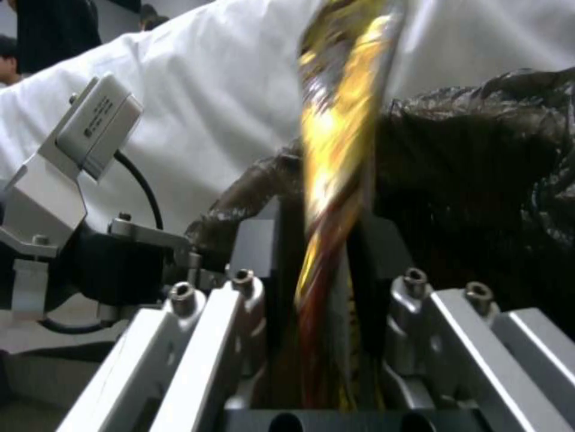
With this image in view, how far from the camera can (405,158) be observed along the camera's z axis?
13.2 cm

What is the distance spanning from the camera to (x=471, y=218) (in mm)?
137

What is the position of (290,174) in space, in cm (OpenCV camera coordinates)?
(0.0, -1.5, 14.7)

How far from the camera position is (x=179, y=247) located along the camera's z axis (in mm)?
177

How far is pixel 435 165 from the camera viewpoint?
135 millimetres

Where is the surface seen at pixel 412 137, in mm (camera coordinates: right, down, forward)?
(57, -27, 135)

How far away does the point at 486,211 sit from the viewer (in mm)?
137

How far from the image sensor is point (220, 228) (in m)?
0.159

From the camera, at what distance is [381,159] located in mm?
139

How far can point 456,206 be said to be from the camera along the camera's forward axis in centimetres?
13.7

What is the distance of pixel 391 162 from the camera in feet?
0.448

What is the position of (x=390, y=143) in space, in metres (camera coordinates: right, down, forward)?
(0.048, -0.025, 0.138)
